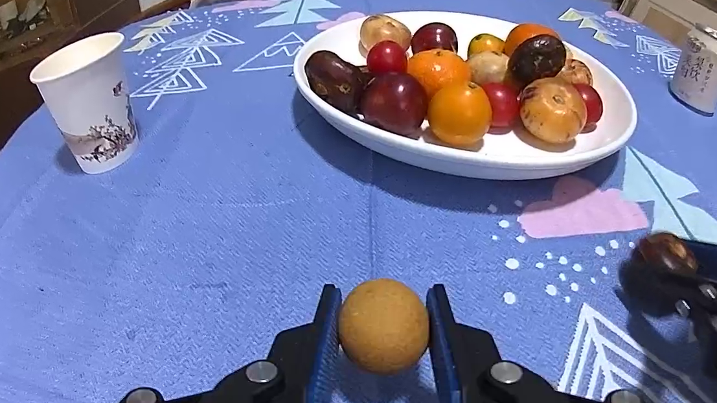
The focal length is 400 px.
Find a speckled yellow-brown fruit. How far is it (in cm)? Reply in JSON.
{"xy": [382, 323], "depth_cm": 10.3}
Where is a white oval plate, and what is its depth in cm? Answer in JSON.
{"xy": [483, 166], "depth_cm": 18.7}
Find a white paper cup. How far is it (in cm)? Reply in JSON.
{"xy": [80, 81], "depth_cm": 18.4}
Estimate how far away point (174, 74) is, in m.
0.342
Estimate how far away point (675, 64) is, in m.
0.419
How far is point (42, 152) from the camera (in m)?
0.244
